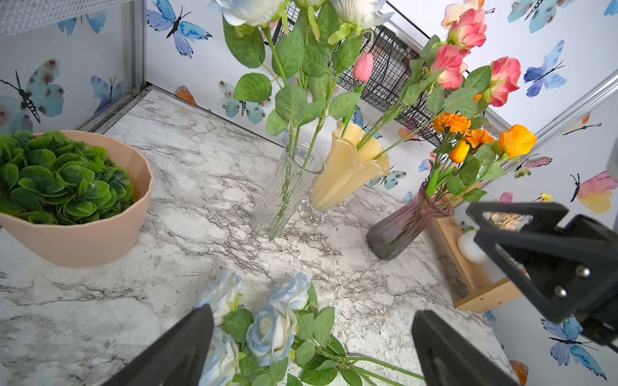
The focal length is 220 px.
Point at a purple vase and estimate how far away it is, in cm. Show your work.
Pixel: (391, 235)
Opposite edges: (374, 252), (434, 201)
Apparent span = √((434 − 374)² + (252 − 201)²) = 79 px
Real span ≈ 19.7 cm
Distance from the camera = focal length × real span / apparent span = 220 × 19.7 / 79 = 54.9 cm
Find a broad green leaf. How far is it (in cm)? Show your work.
Pixel: (254, 87)
Opposite edges: (236, 86), (271, 88)
Apparent span = √((271 − 236)² + (88 − 86)²) = 35 px
Real span ≈ 4.4 cm
Distance from the camera = focal length × real span / apparent span = 220 × 4.4 / 35 = 27.7 cm
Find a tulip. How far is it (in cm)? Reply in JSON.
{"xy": [458, 154], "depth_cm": 49.2}
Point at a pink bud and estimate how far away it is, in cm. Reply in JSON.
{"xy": [363, 67], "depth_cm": 39.5}
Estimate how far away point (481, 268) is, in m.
0.712
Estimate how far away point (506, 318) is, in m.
0.682
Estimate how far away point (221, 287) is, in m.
0.299
